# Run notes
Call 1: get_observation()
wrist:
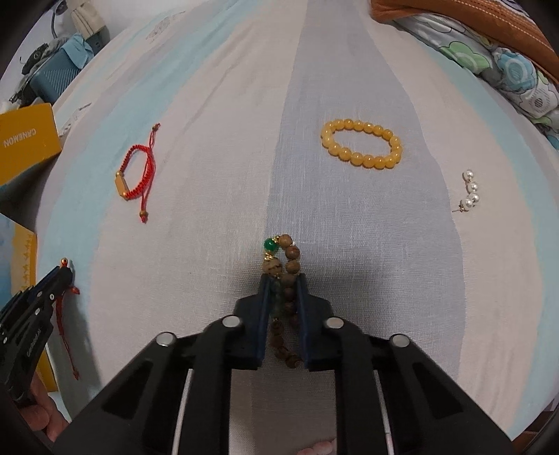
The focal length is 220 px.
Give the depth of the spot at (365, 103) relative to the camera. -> 0.190 m
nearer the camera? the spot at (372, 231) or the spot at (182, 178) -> The spot at (372, 231)
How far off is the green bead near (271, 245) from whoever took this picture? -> 0.128 m
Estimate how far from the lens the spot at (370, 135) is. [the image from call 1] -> 0.168 m
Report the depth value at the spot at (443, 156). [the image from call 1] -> 0.162 m
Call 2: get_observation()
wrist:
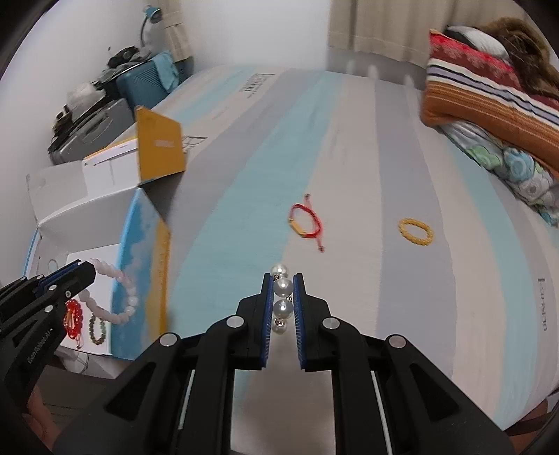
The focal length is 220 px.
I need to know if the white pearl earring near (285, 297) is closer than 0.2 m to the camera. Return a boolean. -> True
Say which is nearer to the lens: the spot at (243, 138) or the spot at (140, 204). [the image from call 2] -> The spot at (140, 204)
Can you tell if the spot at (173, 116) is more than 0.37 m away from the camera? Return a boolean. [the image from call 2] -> True
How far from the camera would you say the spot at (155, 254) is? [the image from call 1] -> 0.136 m
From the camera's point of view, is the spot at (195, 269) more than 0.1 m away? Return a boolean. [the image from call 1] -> True
